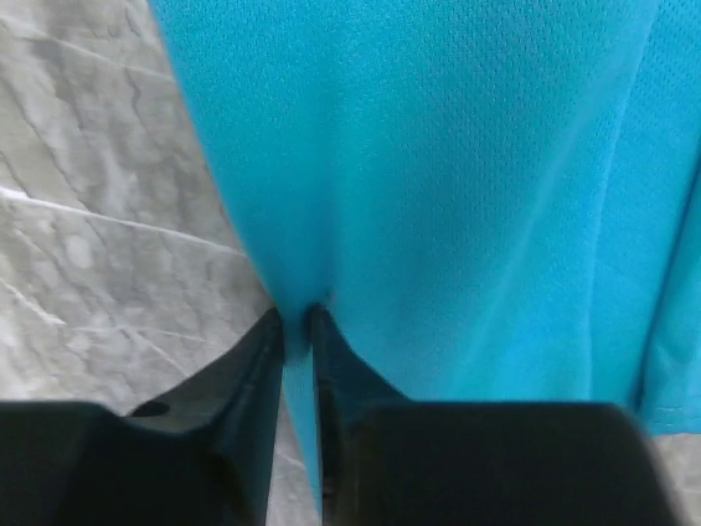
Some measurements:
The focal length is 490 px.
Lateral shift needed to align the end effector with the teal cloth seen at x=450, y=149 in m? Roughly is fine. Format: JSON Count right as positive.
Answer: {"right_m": 0.04}
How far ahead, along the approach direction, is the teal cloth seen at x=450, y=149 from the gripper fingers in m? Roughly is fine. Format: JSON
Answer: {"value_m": 0.02}
